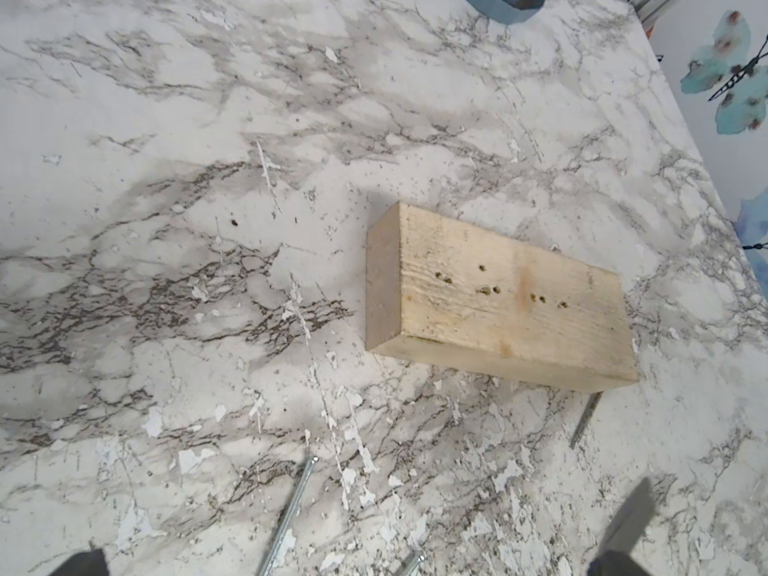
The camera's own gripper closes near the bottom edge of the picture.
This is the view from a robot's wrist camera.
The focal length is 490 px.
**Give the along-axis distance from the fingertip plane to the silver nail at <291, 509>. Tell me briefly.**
Approx. 11.0 cm.

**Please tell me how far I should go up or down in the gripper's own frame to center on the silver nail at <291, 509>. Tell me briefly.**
Go 11.1 cm down.

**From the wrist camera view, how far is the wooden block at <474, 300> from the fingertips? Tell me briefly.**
The gap is 21.8 cm.

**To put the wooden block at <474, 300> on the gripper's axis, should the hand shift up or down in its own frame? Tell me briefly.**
Shift down.

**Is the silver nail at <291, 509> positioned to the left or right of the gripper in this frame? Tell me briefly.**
I'd say left.

